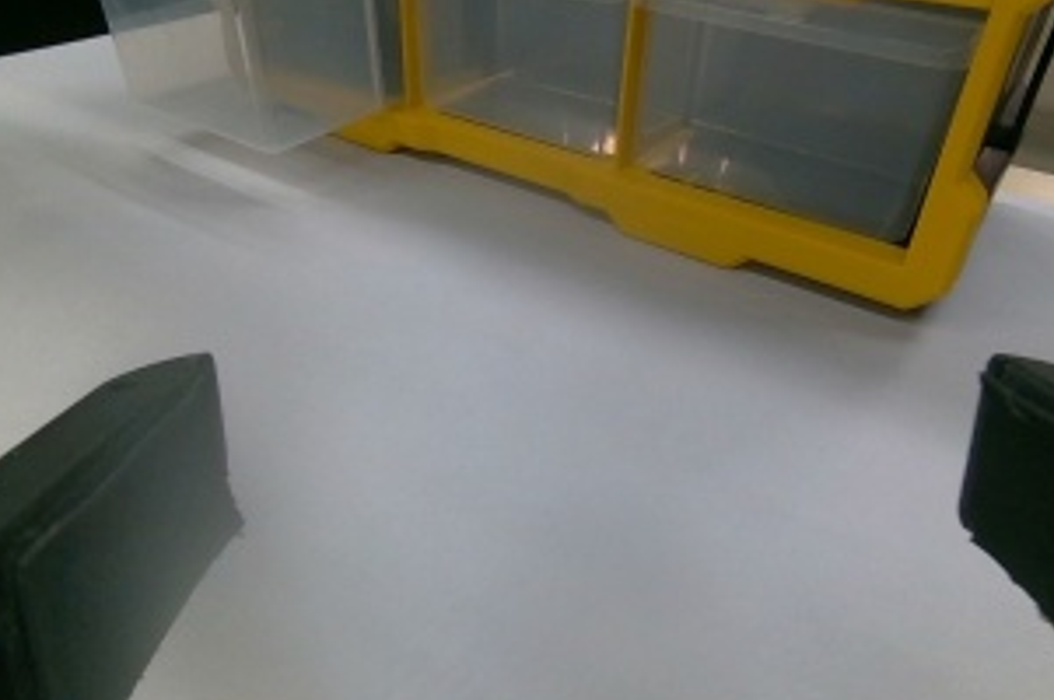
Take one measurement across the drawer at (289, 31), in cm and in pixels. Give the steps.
Actual span: about 13.2 cm
Opposite edges: (110, 31), (393, 31)
Span in pixels = 393 - 110 = 283 px
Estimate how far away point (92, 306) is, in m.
0.274
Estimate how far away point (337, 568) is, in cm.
18.5
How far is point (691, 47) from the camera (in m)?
0.285
